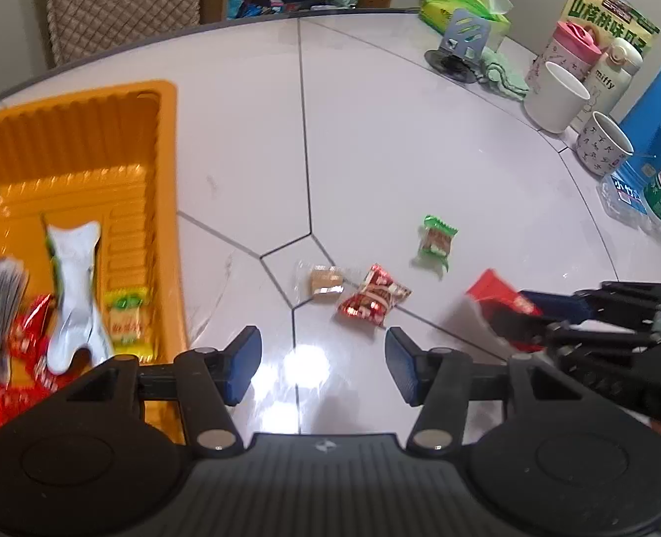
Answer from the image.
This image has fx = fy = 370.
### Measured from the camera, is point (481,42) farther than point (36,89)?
Yes.

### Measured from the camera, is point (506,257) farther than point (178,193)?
Yes.

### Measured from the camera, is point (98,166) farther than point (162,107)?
Yes.

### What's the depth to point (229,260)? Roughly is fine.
Roughly 25 cm.

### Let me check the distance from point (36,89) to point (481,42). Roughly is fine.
Roughly 58 cm.

